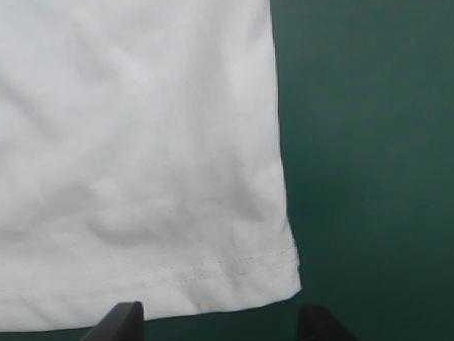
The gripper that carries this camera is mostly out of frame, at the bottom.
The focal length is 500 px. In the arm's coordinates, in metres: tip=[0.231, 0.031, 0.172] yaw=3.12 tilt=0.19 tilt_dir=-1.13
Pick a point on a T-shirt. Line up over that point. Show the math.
T-shirt: pixel (95, 161)
Where the gripper would land: (236, 243)
Offset right in the picture ≈ -0.059 m
Offset up in the picture ≈ 0.034 m
Picture right, in the arm's axes = (cos(yaw), sin(yaw)) = (cos(3.12), sin(3.12)) = (-1.000, 0.022)
Picture up, in the arm's axes = (-sin(yaw), cos(yaw)) = (-0.022, -1.000)
Move = offset right × picture right + offset up × picture up = -0.059 × (-1.000, 0.022) + 0.034 × (-0.022, -1.000) = (0.058, -0.035) m
Goal = tip + move = (0.231, 0.031) + (0.058, -0.035) = (0.289, -0.004) m
Length of the move = √(0.058² + (-0.035)²) = 0.068 m
Already lined up (within 0.02 m)? 0.068 ≥ 0.02, so no
